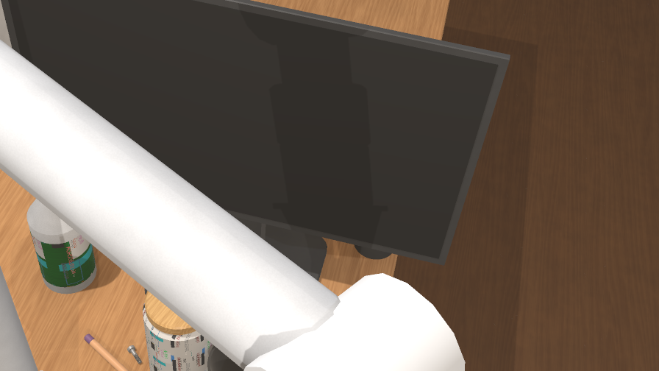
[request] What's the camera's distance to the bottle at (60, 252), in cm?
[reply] 103.2
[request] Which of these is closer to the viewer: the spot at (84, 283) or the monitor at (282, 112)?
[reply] monitor at (282, 112)
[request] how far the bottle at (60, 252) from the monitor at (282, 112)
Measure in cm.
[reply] 34.2
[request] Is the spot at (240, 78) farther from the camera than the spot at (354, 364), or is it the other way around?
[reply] spot at (240, 78)
